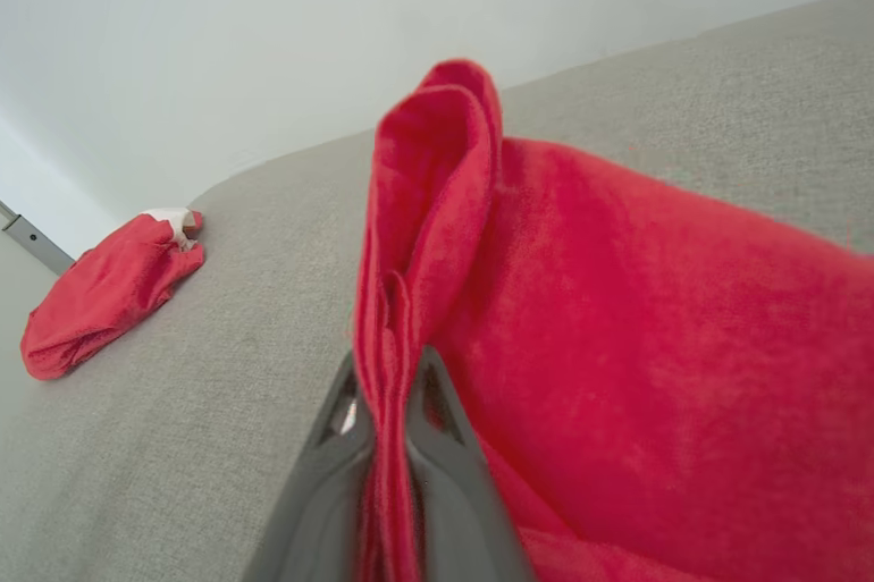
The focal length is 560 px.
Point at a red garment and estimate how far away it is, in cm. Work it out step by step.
Location: (116, 285)
Edges: (21, 353), (174, 242)
Apparent span = sqrt((174 - 21)^2 + (353 - 242)^2) = 189 px
Actual span: about 15.1 cm
Distance = focal length * actual span / apparent span = 560 * 15.1 / 189 = 44.7 cm
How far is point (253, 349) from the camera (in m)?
0.303
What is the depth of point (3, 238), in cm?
102.1
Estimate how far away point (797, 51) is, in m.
0.262
